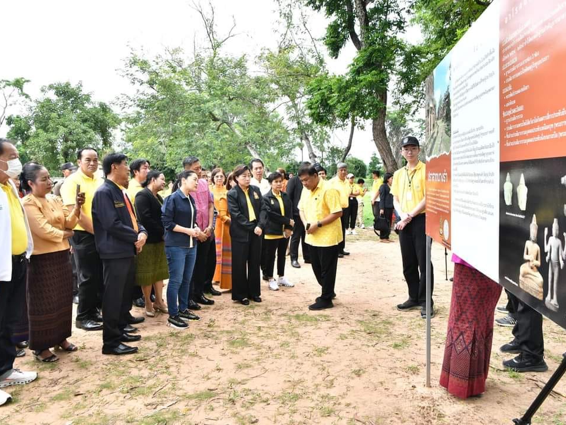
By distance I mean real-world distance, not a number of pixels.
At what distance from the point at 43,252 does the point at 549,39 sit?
390 cm

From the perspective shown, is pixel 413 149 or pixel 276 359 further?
pixel 413 149

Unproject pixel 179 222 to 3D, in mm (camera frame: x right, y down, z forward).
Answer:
(-1193, 118, 4634)

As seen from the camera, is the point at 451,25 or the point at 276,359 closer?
the point at 276,359

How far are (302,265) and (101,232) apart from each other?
4.88 metres

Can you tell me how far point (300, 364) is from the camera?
361 centimetres

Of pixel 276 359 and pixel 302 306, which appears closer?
pixel 276 359

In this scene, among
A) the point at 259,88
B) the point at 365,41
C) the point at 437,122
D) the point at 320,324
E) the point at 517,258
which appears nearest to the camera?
the point at 517,258

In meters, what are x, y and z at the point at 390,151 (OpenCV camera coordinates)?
(3.61, -2.05, 13.61)

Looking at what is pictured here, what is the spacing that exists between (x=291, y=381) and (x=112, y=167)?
2558mm

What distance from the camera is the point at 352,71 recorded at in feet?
42.7

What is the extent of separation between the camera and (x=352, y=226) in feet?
39.3

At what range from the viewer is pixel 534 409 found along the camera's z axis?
2.23 meters

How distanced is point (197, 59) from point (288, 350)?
17128mm

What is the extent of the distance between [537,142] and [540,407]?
2377 mm

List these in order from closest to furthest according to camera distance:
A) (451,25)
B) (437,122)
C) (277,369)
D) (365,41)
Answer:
(437,122) → (277,369) → (451,25) → (365,41)

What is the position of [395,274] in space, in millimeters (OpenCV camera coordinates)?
(1996, 1105, 7212)

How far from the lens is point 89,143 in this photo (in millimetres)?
26072

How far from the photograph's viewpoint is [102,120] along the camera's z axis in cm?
2764

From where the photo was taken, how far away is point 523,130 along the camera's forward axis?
138 cm

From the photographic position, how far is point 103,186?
3765 mm

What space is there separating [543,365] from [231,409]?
2.57 metres

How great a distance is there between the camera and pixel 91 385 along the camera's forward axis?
3.27 metres
